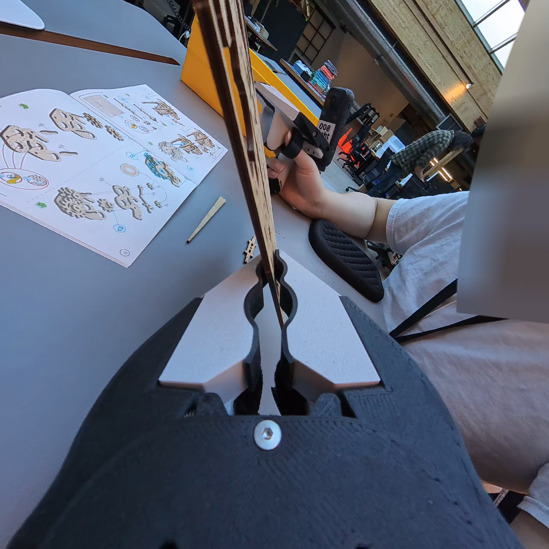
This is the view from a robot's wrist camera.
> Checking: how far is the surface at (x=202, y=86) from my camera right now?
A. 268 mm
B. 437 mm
B
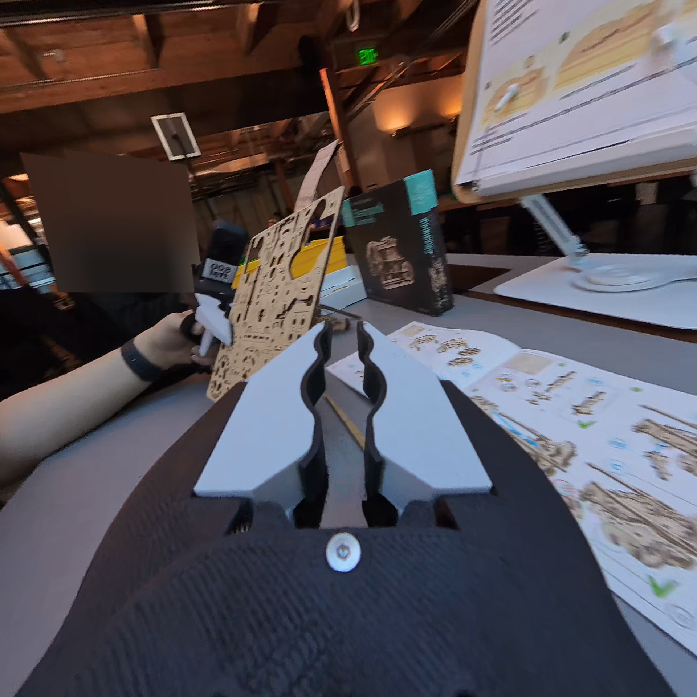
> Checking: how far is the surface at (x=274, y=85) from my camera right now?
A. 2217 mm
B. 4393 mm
B
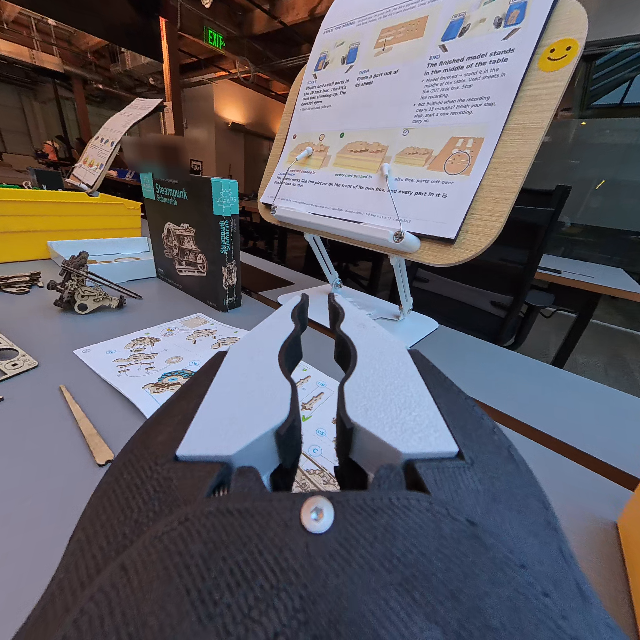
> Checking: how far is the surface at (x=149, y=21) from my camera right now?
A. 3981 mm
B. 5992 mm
A
